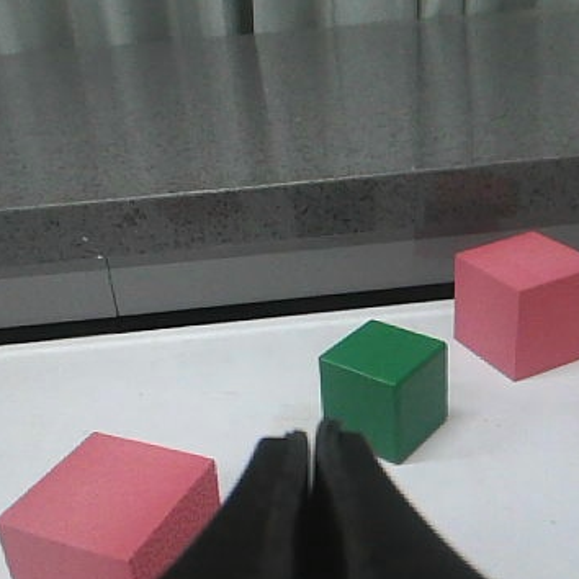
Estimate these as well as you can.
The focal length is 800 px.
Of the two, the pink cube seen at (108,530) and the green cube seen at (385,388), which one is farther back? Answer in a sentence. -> Of the two, the pink cube seen at (108,530) and the green cube seen at (385,388), the farther is the green cube.
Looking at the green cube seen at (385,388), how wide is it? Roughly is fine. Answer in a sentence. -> To grasp the green cube seen at (385,388), the gripper must open about 0.07 m.
